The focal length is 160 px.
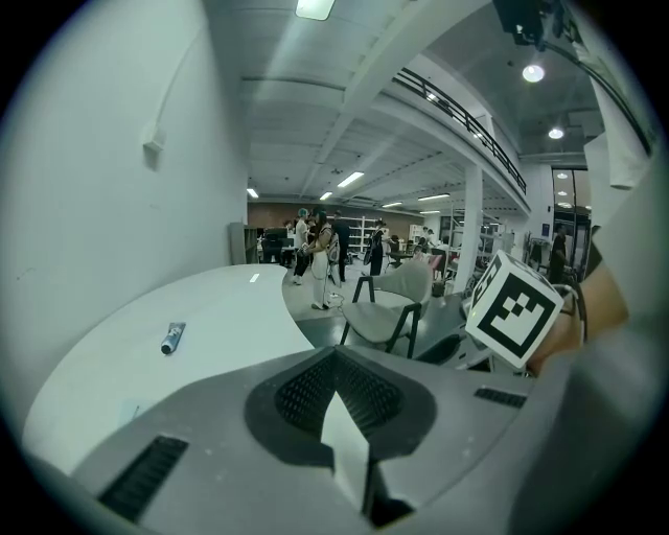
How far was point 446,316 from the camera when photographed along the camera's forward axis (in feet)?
6.041

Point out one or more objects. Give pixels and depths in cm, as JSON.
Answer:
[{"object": "hall", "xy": [319, 246], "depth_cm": 219.0}]

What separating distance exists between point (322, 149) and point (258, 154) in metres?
1.285

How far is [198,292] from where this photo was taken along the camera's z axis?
450 mm

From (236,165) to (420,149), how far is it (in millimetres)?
3118

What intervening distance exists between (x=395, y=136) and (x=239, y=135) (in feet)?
7.515

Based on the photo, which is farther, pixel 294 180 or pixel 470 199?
pixel 294 180

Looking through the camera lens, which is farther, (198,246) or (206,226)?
(206,226)

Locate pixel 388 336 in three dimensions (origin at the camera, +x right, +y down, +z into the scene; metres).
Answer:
(0.299, 0.361, 0.782)

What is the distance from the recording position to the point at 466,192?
2230mm

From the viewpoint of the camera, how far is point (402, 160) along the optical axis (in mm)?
2874

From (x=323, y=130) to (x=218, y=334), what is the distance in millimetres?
2910

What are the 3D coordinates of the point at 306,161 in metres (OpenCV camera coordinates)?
(-0.571, -2.418, 3.083)

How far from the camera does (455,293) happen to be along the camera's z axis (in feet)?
8.569

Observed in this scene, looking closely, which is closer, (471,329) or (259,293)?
(471,329)

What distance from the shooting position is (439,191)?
3995mm

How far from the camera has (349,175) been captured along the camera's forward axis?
3176 mm

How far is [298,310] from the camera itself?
7.765 feet
